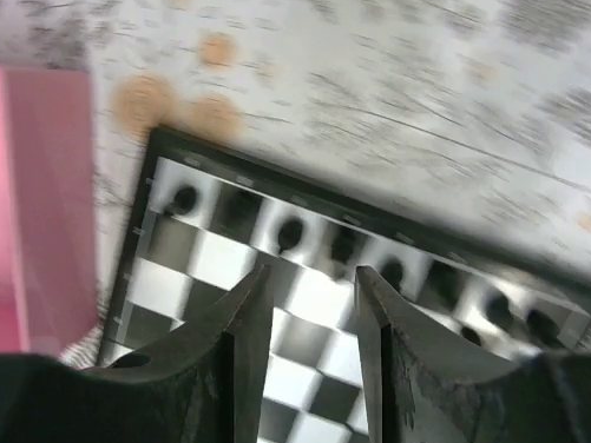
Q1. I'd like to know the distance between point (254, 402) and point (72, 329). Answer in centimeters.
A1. Straight line: 21.1 centimeters.

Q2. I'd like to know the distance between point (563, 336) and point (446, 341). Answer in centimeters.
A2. Straight line: 21.9 centimeters.

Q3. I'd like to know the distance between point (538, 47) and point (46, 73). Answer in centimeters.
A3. Straight line: 25.2 centimeters.

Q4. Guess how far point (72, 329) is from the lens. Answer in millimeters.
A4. Its depth is about 285 millimeters.

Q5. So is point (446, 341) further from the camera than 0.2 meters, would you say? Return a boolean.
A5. false

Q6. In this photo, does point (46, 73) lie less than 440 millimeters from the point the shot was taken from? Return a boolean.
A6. true

